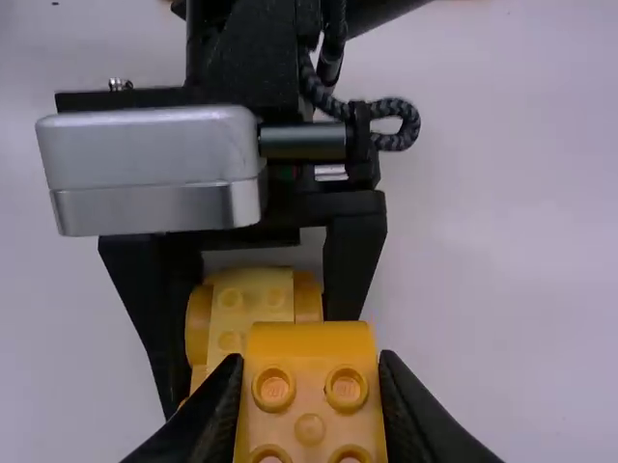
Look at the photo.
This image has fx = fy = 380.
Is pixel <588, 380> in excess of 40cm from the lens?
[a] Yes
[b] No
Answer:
b
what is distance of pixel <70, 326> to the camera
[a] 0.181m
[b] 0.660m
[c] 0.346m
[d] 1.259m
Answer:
a
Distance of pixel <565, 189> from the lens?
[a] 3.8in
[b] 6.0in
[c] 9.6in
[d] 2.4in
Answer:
c
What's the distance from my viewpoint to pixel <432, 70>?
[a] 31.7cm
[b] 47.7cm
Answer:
a
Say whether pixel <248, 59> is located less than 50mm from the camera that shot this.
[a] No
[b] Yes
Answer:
a
